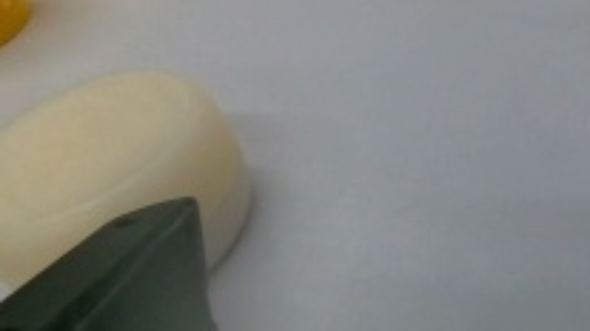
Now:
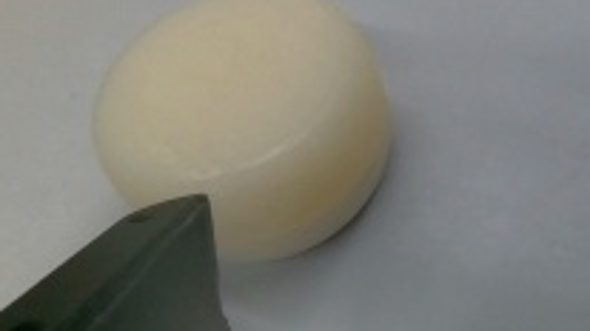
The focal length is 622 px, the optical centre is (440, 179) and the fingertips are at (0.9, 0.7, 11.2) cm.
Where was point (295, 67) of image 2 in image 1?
[142, 122]
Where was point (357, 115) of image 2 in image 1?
[196, 153]
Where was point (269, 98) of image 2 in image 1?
[116, 148]
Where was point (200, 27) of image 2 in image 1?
[64, 106]
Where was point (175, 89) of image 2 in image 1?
[32, 156]
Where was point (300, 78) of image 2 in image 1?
[146, 129]
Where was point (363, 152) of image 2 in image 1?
[206, 187]
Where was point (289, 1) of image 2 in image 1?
[145, 77]
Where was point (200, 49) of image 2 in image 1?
[61, 123]
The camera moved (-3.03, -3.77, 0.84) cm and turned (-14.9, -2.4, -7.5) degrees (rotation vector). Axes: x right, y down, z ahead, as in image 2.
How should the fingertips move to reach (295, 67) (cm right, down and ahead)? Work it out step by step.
In image 1: (142, 122)
Lens distortion: small
With the camera's turn undone = (142, 122) rotated by (14.9, 2.4, 7.5) degrees = (176, -86)
Parallax in y = -86 − 67 = -153 px
Pixels from centre = -86 − 179 = -265 px
Depth = (focal length × move down − pixels from centre × move ahead) ÷ parallax = (622 × (-3.77) − (-265) × 0.84) ÷ (-153) = (-2344.94 − (-222.6)) ÷ (-153) = -2122.34 ÷ (-153) = 13.9 cm
Right of the camera = (x − centre x) × depth ÷ focal length = (295 − 440) × 13.9 ÷ 622 = -3.2 cm
Down from the camera = (y − centre y) × depth ÷ focal length = (67 − 179) × 13.9 ÷ 622 = -2.5 cm
Offset = (right, down, depth) − fingertips = (-3.2, -2.5, 13.9) − (0.9, 0.7, 11.2) = (-4.1, -3.2, 2.7) cm
Is that point where the fingertips would close? no
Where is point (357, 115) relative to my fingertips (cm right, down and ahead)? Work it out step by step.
In image 1: (196, 153)
Lens distortion: small
With the camera's turn undone = (196, 153) rotated by (14.9, 2.4, 7.5) degrees = (230, -44)
Parallax in y = -44 − 115 = -159 px
Pixels from centre = -44 − 179 = -223 px
Depth = (focal length × move down − pixels from centre × move ahead) ÷ parallax = (622 × (-3.77) − (-223) × 0.84) ÷ (-159) = (-2344.94 − (-187.32)) ÷ (-159) = -2157.62 ÷ (-159) = 13.6 cm
Right of the camera = (x − centre x) × depth ÷ focal length = (357 − 440) × 13.6 ÷ 622 = -1.8 cm
Down from the camera = (y − centre y) × depth ÷ focal length = (115 − 179) × 13.6 ÷ 622 = -1.4 cm
Offset = (right, down, depth) − fingertips = (-1.8, -1.4, 13.6) − (0.9, 0.7, 11.2) = (-2.7, -2.1, 2.4) cm
Is that point where the fingertips would close? no
